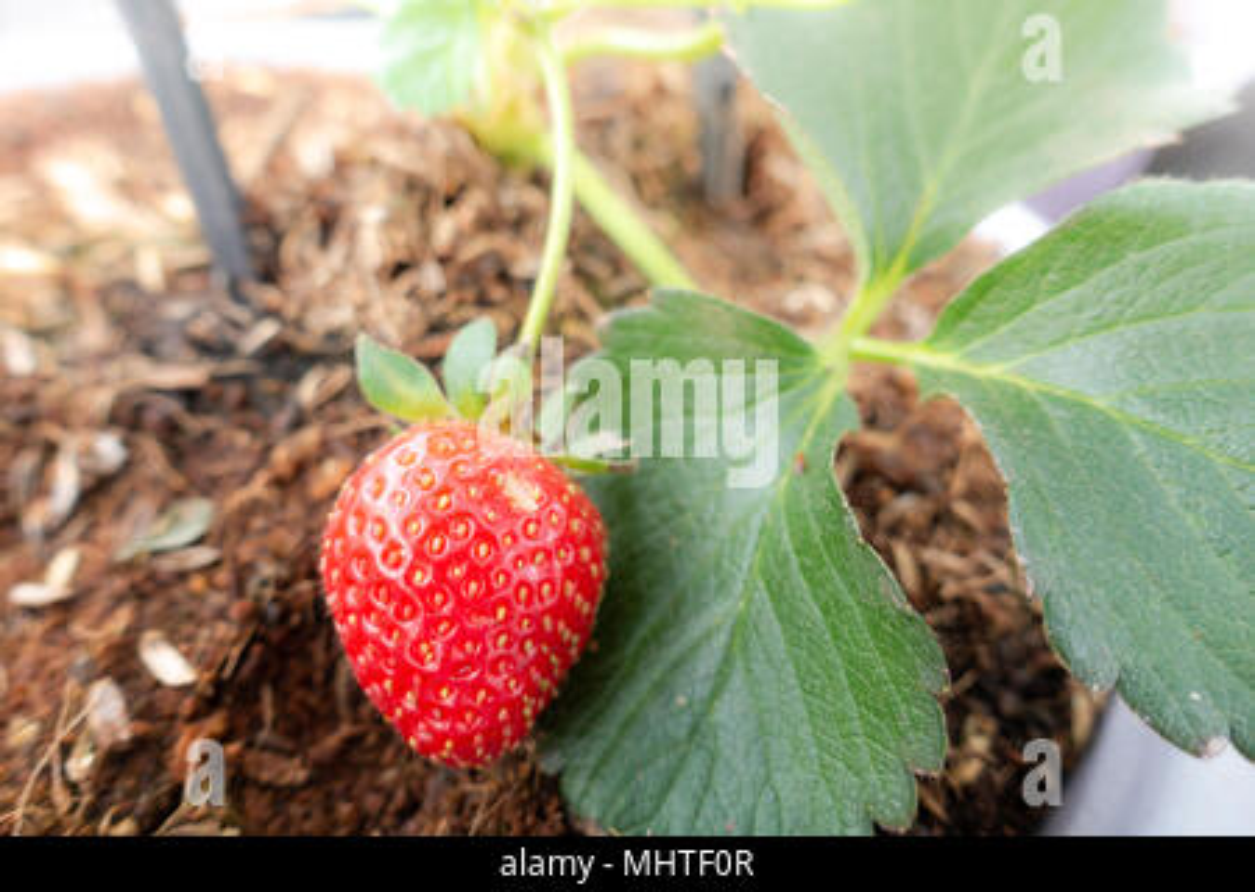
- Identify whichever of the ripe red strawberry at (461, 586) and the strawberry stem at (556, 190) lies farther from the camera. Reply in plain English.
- Seen from the camera, of the ripe red strawberry at (461, 586) and the strawberry stem at (556, 190) the further one is the strawberry stem.
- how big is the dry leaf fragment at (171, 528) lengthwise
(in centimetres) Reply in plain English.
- Tip to tip, the dry leaf fragment at (171, 528) measures about 1.3 cm.
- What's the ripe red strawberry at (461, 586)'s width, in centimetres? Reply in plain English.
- In reality, the ripe red strawberry at (461, 586) is 2.8 cm wide.
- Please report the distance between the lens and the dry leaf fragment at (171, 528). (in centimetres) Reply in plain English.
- Along the camera's viewing axis, the dry leaf fragment at (171, 528) is 16.8 cm out.
